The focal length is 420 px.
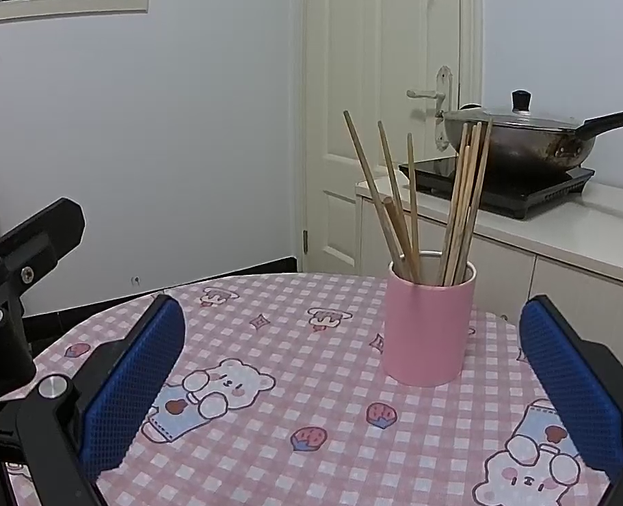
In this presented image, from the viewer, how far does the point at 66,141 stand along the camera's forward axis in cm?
139.2

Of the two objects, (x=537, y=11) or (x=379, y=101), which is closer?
(x=537, y=11)

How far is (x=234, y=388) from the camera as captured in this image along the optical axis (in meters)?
0.381

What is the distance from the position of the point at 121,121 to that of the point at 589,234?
1.577 metres

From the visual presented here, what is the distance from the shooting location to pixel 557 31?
0.793m

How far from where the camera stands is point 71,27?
124.1cm

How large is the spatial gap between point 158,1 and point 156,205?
830 mm

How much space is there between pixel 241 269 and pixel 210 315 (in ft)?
4.925

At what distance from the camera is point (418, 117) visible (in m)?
1.256

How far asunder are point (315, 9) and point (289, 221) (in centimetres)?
98.5

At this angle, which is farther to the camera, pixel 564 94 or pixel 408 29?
pixel 408 29

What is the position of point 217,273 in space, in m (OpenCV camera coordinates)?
(-0.436, 0.104, 1.933)

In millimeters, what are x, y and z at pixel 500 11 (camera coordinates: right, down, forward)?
(501, -630, 906)

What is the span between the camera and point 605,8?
669 mm

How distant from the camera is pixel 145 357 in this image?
0.093 meters

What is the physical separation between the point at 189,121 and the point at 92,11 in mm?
614

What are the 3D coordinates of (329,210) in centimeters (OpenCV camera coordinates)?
(7.6, -17.9, 179.8)

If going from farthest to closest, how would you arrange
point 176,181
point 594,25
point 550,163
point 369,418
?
point 176,181 → point 594,25 → point 550,163 → point 369,418

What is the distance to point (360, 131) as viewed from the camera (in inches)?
59.54

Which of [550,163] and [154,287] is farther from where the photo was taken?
[154,287]

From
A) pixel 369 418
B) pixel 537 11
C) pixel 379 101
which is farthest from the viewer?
pixel 379 101

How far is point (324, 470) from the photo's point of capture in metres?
0.292

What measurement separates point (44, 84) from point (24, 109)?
0.123m
